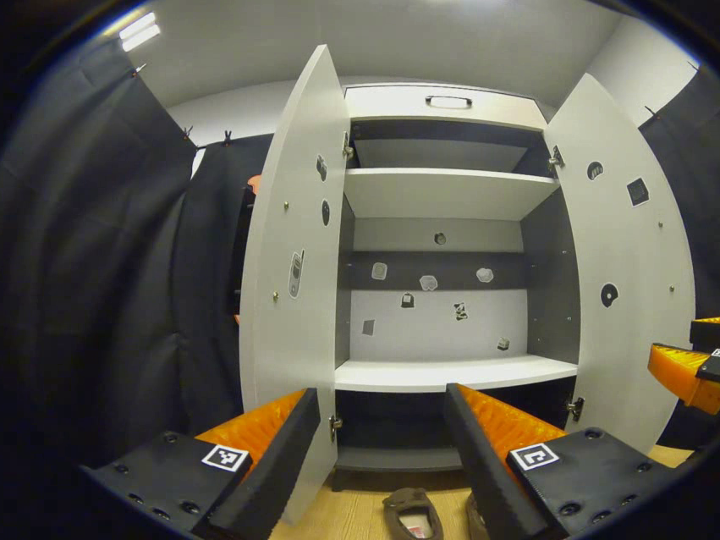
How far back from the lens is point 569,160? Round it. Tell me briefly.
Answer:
The camera is separated from point 569,160 by 0.39 metres.
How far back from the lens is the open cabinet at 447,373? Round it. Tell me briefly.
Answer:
The camera is separated from the open cabinet at 447,373 by 0.50 metres.
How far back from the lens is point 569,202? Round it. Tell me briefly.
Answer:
The camera is separated from point 569,202 by 0.42 metres.
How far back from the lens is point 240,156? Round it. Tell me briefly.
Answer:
The camera is separated from point 240,156 by 1.21 metres.
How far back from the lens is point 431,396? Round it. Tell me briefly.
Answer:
The camera is separated from point 431,396 by 0.66 metres.
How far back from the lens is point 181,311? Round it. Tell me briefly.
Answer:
The camera is separated from point 181,311 by 0.93 metres.
